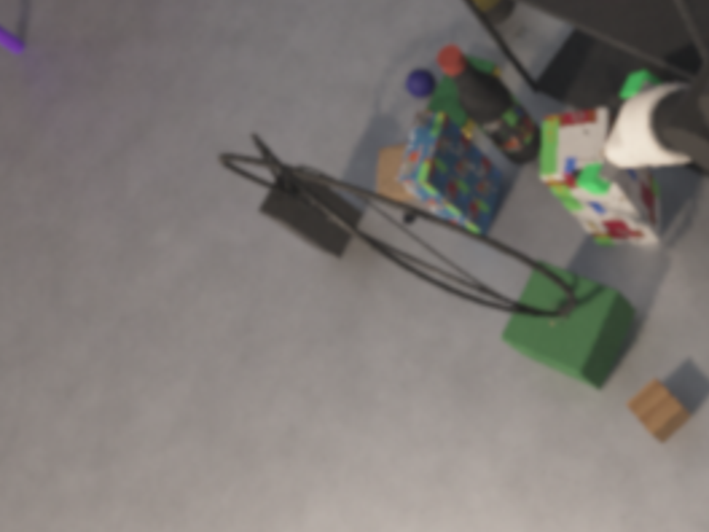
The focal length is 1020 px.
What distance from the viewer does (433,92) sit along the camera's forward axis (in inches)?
55.80

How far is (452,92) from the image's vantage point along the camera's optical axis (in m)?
1.36

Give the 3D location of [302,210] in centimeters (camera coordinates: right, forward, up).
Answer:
(-6.6, 130.7, 7.1)

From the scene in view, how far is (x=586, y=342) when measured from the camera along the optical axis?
43.41 inches

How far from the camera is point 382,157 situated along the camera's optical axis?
139.4cm

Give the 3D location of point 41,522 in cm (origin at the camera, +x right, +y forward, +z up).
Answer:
(-43.1, 150.7, -34.9)

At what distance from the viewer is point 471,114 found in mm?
1196

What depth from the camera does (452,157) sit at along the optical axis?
1.20 metres

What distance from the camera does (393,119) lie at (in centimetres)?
143.8

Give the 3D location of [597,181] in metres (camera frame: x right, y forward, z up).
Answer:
(0.206, 0.852, 0.071)

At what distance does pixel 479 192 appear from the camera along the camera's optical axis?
1.26m

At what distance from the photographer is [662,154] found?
762 millimetres
